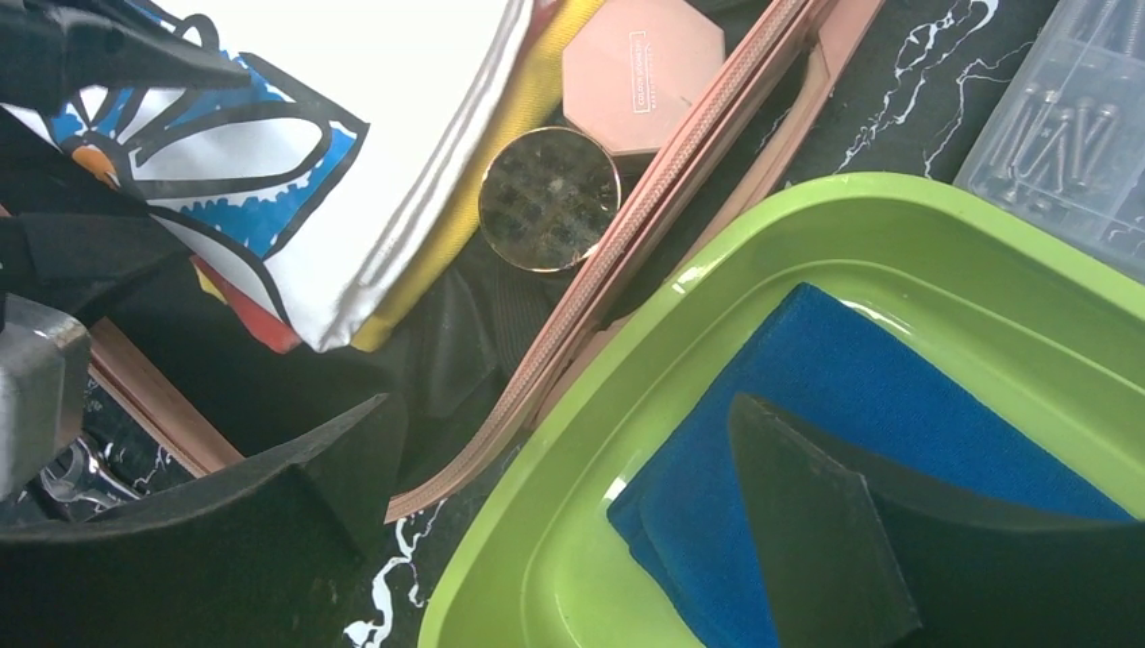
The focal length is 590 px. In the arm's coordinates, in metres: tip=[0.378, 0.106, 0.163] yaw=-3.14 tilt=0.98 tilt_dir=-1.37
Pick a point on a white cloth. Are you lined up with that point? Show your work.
White cloth: pixel (296, 172)
Spot straight below the gripper: (623, 394)
Error right in the picture ≈ -0.132 m
Error up in the picture ≈ 0.092 m
Picture right, in the arm's axes = (cos(yaw), sin(yaw)) = (cos(-3.14), sin(-3.14)) = (-1.000, -0.002)
Picture up, in the arm's axes = (-sin(yaw), cos(yaw)) = (0.002, -1.000)
Move = error right × picture right + error up × picture up = -0.132 × (-1.000, -0.002) + 0.092 × (0.002, -1.000) = (0.132, -0.092) m
Goal = tip + move = (0.378, 0.106) + (0.132, -0.092) = (0.510, 0.014) m
Distance to move = √(0.132² + (-0.092)²) = 0.161 m
Lined up (within 0.02 m)? 0.161 ≥ 0.02, so no
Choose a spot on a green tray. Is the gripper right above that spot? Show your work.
Green tray: pixel (999, 303)
Spot straight below the gripper: (623, 394)
Error right in the picture ≈ 0.136 m
Error up in the picture ≈ 0.033 m
Picture right, in the arm's axes = (cos(yaw), sin(yaw)) = (cos(-3.14), sin(-3.14)) = (-1.000, -0.002)
Picture up, in the arm's axes = (-sin(yaw), cos(yaw)) = (0.002, -1.000)
Move = error right × picture right + error up × picture up = 0.136 × (-1.000, -0.002) + 0.033 × (0.002, -1.000) = (-0.136, -0.033) m
Goal = tip + move = (0.378, 0.106) + (-0.136, -0.033) = (0.242, 0.073) m
Distance to move = √((-0.136)² + (-0.033)²) = 0.140 m
Lined up (within 0.02 m)? 0.140 ≥ 0.02, so no
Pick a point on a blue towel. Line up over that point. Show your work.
Blue towel: pixel (821, 361)
Spot straight below the gripper: (623, 394)
Error right in the picture ≈ 0.078 m
Error up in the picture ≈ 0.013 m
Picture right, in the arm's axes = (cos(yaw), sin(yaw)) = (cos(-3.14), sin(-3.14)) = (-1.000, -0.002)
Picture up, in the arm's axes = (-sin(yaw), cos(yaw)) = (0.002, -1.000)
Move = error right × picture right + error up × picture up = 0.078 × (-1.000, -0.002) + 0.013 × (0.002, -1.000) = (-0.078, -0.013) m
Goal = tip + move = (0.378, 0.106) + (-0.078, -0.013) = (0.300, 0.093) m
Distance to move = √((-0.078)² + (-0.013)²) = 0.079 m
Lined up already (within 0.02 m)? 0.079 ≥ 0.02, so no
